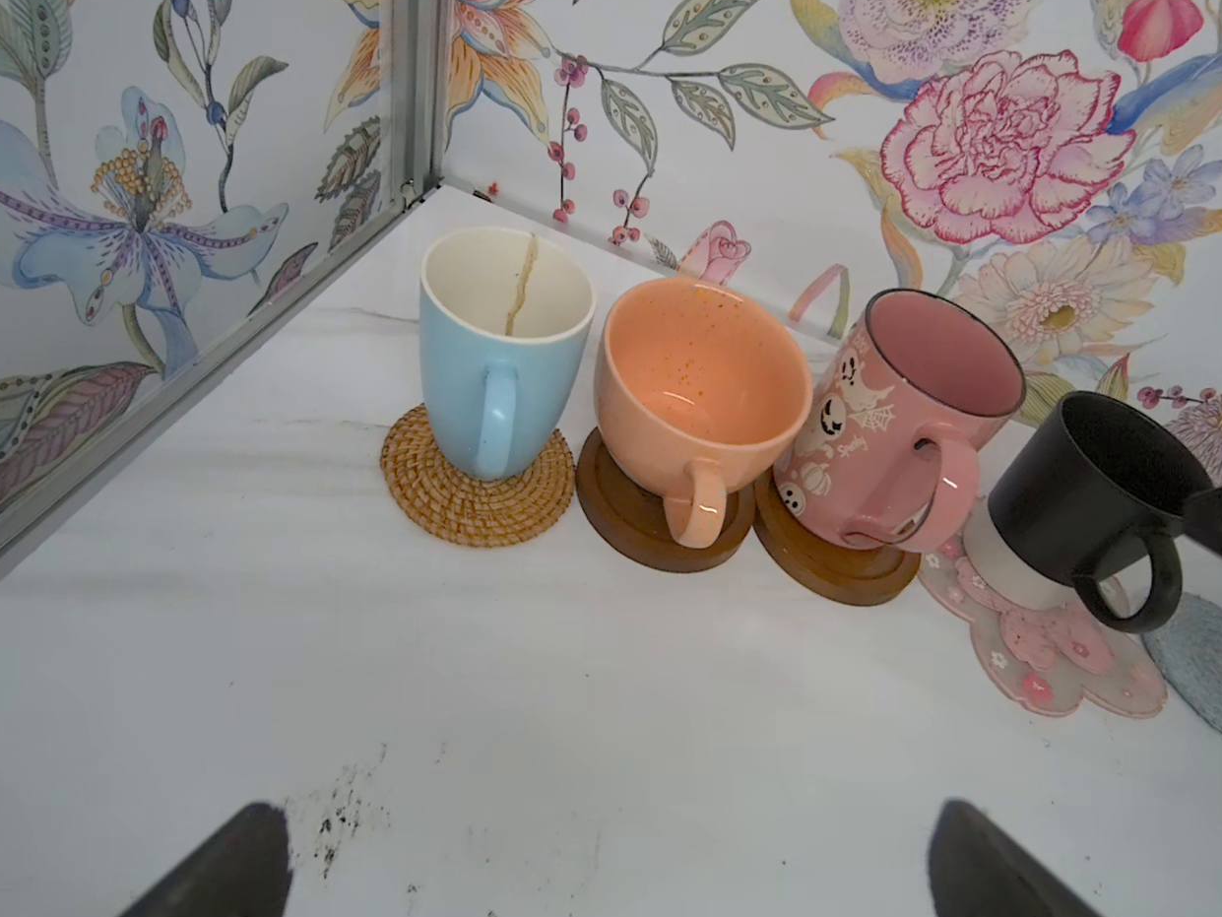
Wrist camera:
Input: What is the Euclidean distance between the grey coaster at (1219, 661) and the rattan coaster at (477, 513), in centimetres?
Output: Close to 47.2 centimetres.
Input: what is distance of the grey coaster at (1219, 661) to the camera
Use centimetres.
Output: About 42.0 centimetres.
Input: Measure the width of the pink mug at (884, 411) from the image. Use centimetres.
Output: roughly 8.9 centimetres
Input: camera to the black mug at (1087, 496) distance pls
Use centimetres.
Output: 34.8 centimetres or so.
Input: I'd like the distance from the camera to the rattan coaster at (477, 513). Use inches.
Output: The camera is 13.9 inches from the rattan coaster at (477, 513).
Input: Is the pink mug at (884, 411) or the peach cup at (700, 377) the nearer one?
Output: The pink mug, by the look of it.
